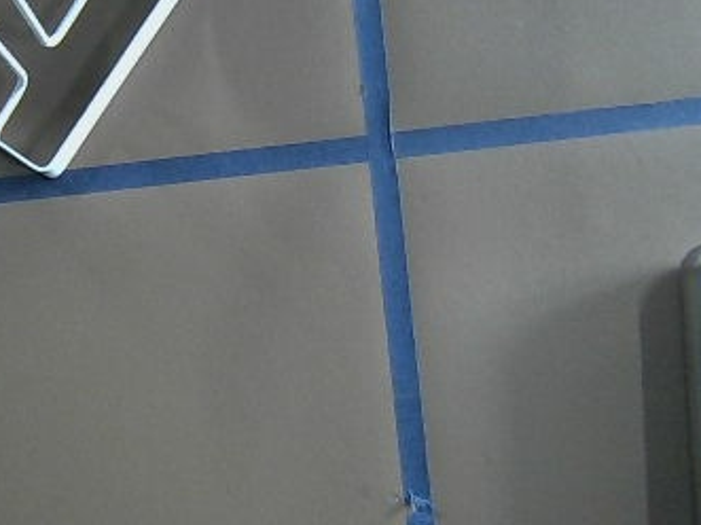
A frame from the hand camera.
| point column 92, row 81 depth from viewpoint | 14.3 inches |
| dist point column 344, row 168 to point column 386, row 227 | 1.1 inches |
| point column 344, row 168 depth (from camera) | 14.6 inches |
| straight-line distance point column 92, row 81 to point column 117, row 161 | 1.2 inches |
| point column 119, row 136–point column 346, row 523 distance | 6.5 inches |
